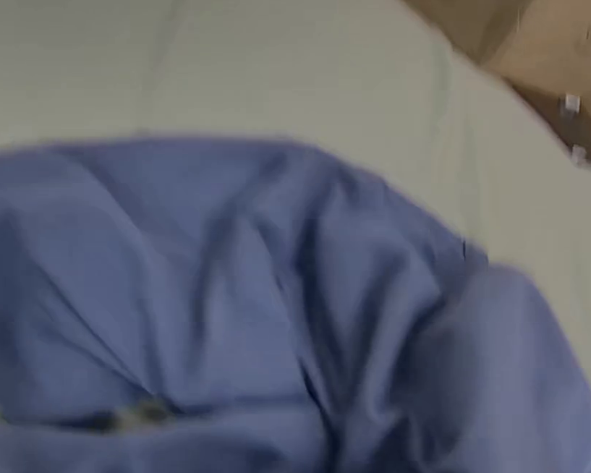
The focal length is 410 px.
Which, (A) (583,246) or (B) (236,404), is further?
(A) (583,246)

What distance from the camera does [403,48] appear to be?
445mm

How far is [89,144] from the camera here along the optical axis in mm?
218

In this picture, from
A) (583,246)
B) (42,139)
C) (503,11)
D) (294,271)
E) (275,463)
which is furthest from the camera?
(503,11)

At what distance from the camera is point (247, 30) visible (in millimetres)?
363

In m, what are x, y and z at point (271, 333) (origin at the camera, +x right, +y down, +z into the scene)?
(-0.011, 0.040, 0.169)

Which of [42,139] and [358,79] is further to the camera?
[358,79]

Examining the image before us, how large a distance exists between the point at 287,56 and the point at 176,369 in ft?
0.940

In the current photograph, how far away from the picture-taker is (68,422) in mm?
136

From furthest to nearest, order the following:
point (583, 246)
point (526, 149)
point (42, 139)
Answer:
point (526, 149) > point (583, 246) > point (42, 139)

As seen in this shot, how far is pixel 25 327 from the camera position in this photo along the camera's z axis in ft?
0.487

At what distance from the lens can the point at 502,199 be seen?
0.309 meters

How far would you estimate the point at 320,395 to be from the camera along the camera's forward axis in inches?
6.22

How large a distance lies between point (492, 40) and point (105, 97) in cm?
47.4

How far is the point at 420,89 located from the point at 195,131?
0.238 meters

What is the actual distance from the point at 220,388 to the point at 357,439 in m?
0.057

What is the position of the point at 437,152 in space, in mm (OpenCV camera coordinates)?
(112, -72, 320)

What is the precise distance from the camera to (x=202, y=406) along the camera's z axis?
148 millimetres

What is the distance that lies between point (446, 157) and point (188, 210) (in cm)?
21.7

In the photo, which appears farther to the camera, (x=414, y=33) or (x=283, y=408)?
(x=414, y=33)

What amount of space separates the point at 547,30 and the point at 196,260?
21.63 inches

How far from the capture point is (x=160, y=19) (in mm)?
341

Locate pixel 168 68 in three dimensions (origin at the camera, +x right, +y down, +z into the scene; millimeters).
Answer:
(-98, -127, 292)
